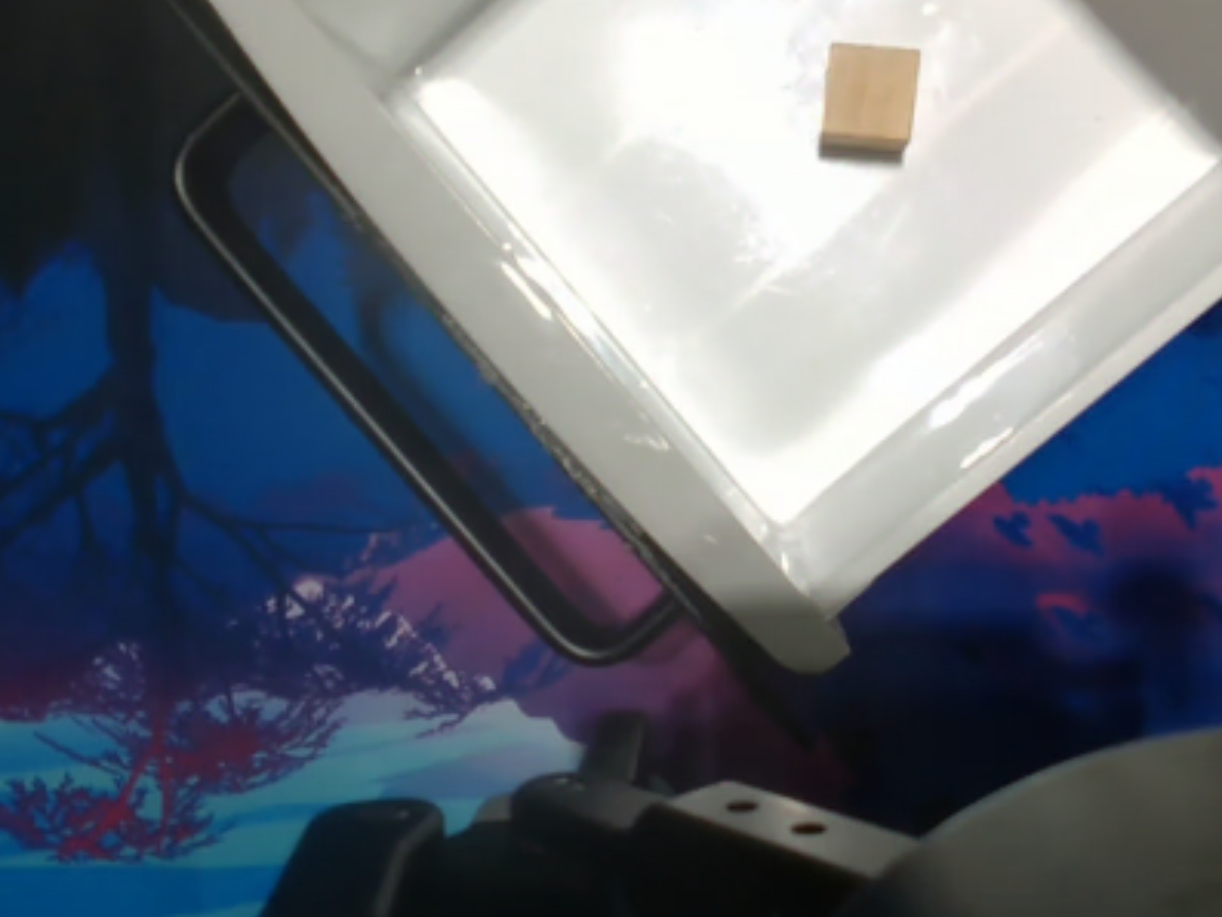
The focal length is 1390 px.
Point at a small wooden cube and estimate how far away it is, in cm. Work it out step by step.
Position in the image: (875, 72)
Edge pixels: (867, 151), (874, 47)
Span in pixels = √((874 − 867)² + (151 − 47)²) = 104 px
Physical span ≈ 2.2 cm
Depth = focal length × physical span / span in pixels = 1390 × 2.2 / 104 = 29.4 cm
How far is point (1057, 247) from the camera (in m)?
0.320
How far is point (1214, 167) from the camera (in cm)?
31.9
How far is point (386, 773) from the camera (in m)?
0.429
